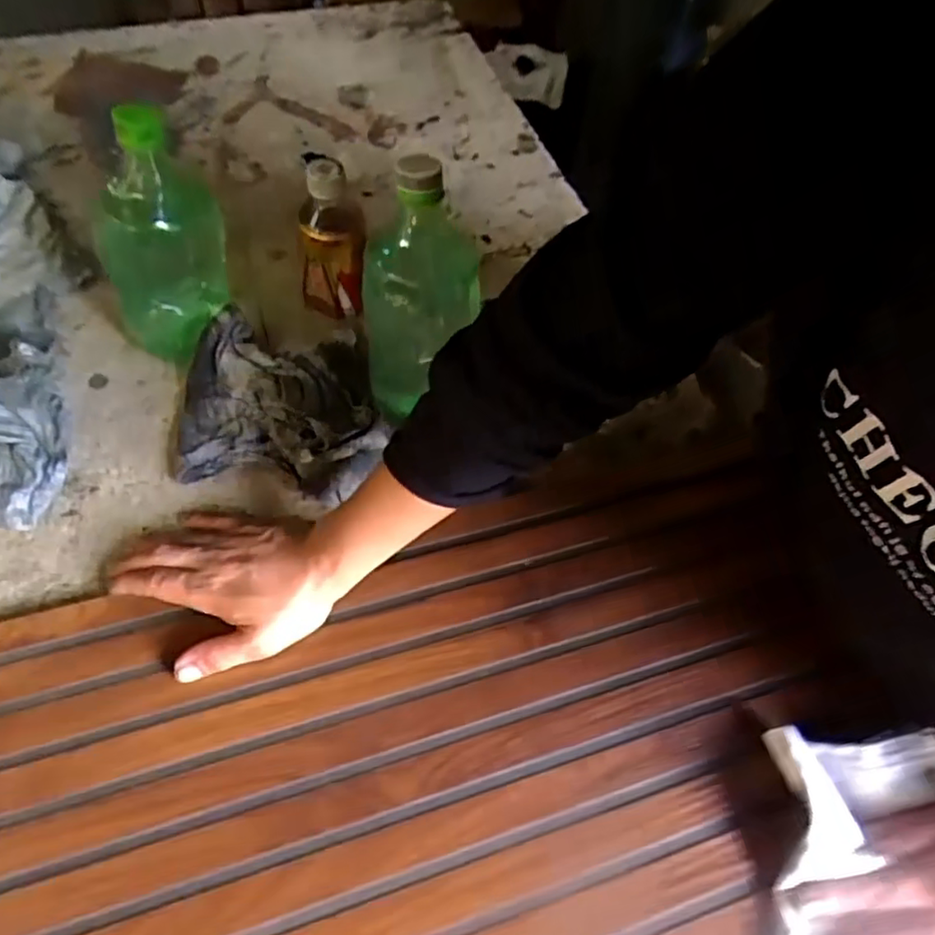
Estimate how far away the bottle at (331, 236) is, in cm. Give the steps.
Endpoints: (327, 157), (336, 320)
Physical size: about 13.8 cm
Size in pixels = sqrt((336 - 327)^2 + (320 - 157)^2) = 163 px
Focal length: about 650 px
Depth = focal length * physical size / size in pixels = 650 * 13.8 / 163 = 55.0 cm
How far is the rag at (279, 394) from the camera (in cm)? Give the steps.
Endpoints: (183, 388), (387, 440)
Physical size: about 16.9 cm
Size in pixels = sqrt((387 - 183)^2 + (440 - 388)^2) = 211 px
Depth = focal length * physical size / size in pixels = 650 * 16.9 / 211 = 52.1 cm
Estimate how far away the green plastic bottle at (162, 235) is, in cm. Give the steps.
Endpoints: (144, 103), (173, 363)
Physical size: about 19.9 cm
Size in pixels = sqrt((173 - 144)^2 + (363 - 103)^2) = 262 px
Depth = focal length * physical size / size in pixels = 650 * 19.9 / 262 = 49.4 cm
